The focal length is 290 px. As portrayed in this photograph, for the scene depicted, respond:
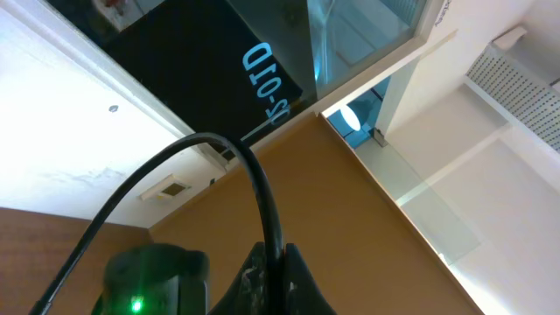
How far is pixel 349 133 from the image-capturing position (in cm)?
225.5

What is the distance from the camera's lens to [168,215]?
3.582 feet

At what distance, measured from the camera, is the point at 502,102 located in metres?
1.880

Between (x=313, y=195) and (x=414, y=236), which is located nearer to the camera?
(x=414, y=236)

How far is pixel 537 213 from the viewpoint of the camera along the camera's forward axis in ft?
6.320

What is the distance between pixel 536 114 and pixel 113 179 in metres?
2.276

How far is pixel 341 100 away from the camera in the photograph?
1110 millimetres

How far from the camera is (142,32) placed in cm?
54.1

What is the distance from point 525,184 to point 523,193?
7.2 cm

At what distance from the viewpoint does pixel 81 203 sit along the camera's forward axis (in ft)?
2.446

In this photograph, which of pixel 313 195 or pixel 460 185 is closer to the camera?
pixel 313 195

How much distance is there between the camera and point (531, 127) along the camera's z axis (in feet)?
5.987

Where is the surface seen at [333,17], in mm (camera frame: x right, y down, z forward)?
(155, -411, 823)

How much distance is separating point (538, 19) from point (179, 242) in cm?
209.3

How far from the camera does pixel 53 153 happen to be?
569mm

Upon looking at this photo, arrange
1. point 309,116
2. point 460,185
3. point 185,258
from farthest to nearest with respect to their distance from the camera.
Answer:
point 460,185 > point 309,116 > point 185,258

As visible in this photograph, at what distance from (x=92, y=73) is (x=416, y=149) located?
7.026 feet

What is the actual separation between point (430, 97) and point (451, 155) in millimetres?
497

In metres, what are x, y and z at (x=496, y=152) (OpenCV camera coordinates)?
(1.594, -0.040, 2.075)

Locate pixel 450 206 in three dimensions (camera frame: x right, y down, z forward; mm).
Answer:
(1216, 344, 2022)

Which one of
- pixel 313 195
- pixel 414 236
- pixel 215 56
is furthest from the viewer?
pixel 313 195

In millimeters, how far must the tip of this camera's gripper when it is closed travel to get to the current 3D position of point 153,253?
159

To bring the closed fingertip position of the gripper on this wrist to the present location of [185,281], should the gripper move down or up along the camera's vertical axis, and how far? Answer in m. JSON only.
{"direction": "down", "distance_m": 0.053}

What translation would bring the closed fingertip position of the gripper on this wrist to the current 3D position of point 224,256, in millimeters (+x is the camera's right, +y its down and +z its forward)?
(-197, 314, 904)

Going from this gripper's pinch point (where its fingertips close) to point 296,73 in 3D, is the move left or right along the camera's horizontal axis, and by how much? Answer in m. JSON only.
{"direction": "right", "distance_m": 0.052}

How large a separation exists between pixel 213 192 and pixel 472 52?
1.655 meters
